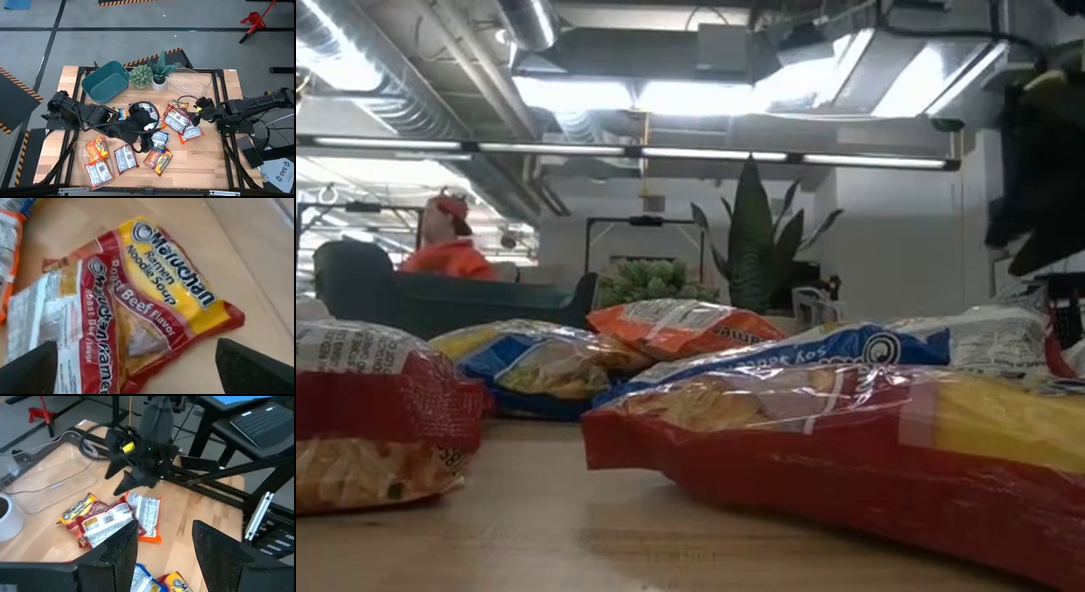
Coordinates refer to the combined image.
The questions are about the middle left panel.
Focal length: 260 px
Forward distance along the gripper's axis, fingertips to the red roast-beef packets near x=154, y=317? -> Approximately 0.077 m.
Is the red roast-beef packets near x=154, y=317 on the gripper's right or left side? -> Right, judging by the image.
